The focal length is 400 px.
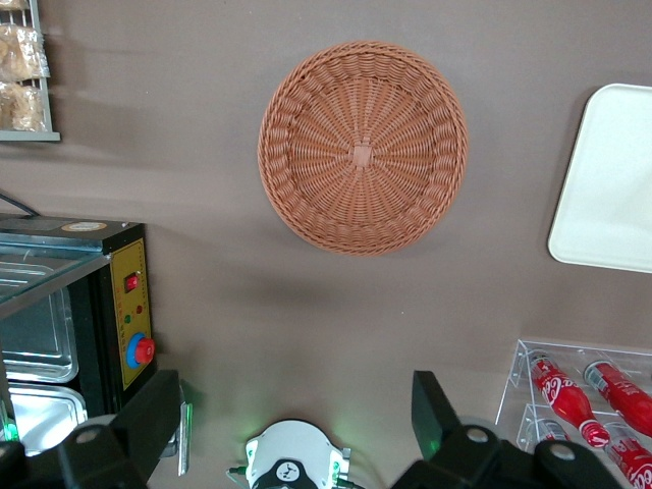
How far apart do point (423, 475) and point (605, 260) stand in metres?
0.683

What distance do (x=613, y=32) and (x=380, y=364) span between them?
1.983ft

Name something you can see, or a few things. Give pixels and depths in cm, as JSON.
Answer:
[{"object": "basket", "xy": [362, 147], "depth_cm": 59.1}]

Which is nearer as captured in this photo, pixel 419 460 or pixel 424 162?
pixel 419 460

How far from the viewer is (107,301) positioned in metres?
0.563

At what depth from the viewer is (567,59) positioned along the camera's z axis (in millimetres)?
551

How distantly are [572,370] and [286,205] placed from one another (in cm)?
55.8

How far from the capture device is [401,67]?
53.0cm

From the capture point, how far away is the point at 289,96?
549mm

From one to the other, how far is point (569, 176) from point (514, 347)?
29.4 centimetres

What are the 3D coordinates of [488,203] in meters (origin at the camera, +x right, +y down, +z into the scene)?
(0.248, -0.073, 0.612)

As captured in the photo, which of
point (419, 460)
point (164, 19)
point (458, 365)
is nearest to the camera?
point (419, 460)

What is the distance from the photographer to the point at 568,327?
65.9 centimetres

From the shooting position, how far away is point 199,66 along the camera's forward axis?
1.914ft

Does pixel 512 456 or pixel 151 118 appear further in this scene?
pixel 151 118

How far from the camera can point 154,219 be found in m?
0.651

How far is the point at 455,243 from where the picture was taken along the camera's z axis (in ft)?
2.076

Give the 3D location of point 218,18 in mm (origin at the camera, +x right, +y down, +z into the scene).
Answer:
(-158, -332, 564)
